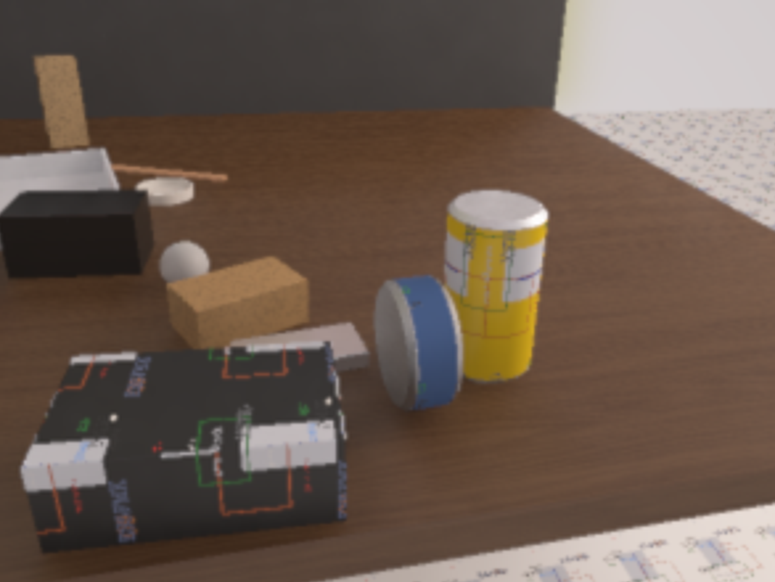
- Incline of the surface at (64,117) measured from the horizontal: 90°
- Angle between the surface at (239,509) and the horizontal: 90°
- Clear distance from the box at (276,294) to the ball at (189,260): 41 millimetres
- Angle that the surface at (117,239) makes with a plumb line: 0°
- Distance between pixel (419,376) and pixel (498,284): 84 millimetres
